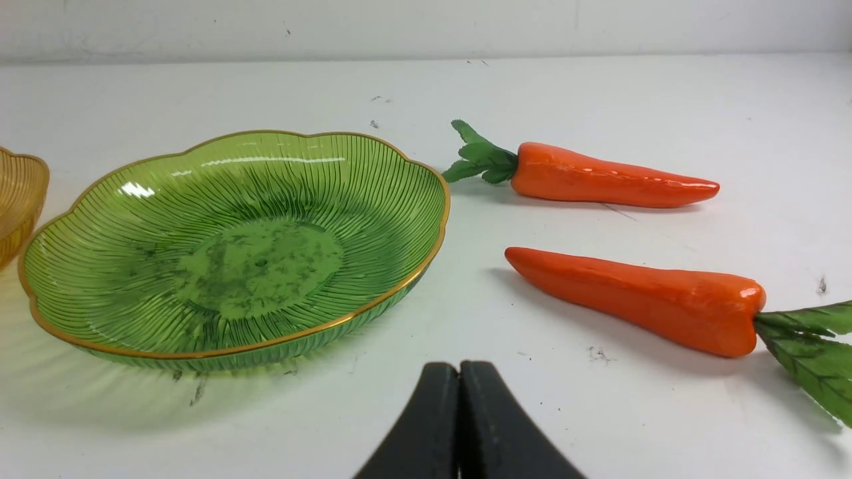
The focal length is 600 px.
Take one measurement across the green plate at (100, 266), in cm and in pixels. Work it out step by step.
Actual size ≈ 22.8 cm
Edges: (30, 308), (449, 198)
Apparent size = √((449 − 30)² + (308 − 198)²) = 433 px
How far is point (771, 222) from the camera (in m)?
0.42
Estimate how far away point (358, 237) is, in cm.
40.9
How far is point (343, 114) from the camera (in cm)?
57.8
